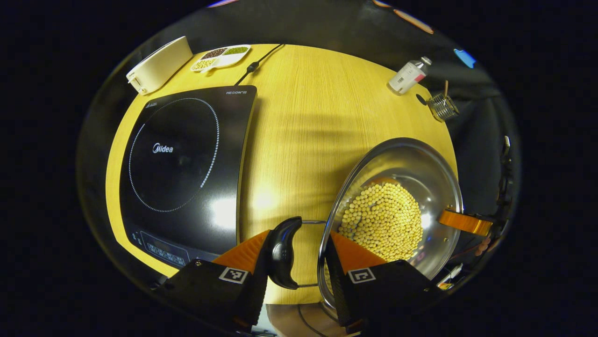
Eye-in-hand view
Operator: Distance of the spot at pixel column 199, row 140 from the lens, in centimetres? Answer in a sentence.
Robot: From the viewpoint of this photo, the spot at pixel column 199, row 140 is 16.9 cm away.
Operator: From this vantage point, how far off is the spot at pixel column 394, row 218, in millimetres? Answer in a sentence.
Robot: The camera is separated from the spot at pixel column 394, row 218 by 187 mm.
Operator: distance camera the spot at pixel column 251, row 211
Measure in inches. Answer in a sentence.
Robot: The z-distance from the camera to the spot at pixel column 251, row 211 is 8.2 in.
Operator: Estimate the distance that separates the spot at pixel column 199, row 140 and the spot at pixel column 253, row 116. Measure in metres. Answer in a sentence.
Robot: The direct distance between the spot at pixel column 199, row 140 and the spot at pixel column 253, row 116 works out to 0.109 m.
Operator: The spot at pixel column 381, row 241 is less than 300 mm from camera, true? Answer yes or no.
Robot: yes
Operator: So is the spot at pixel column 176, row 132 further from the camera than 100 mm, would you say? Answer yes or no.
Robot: yes
